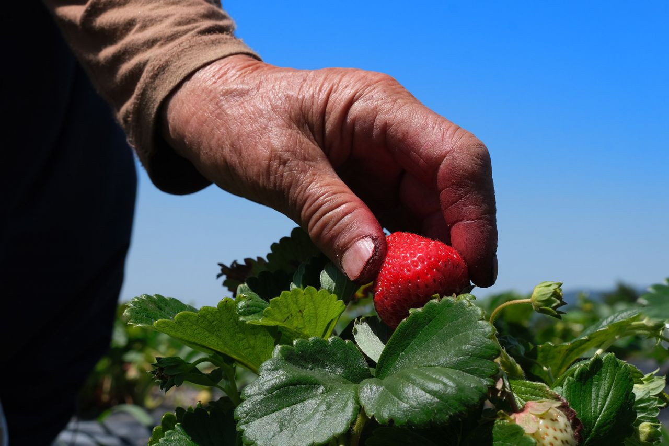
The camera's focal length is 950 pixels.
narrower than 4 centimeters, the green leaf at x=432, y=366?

no

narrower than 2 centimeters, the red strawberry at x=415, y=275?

no

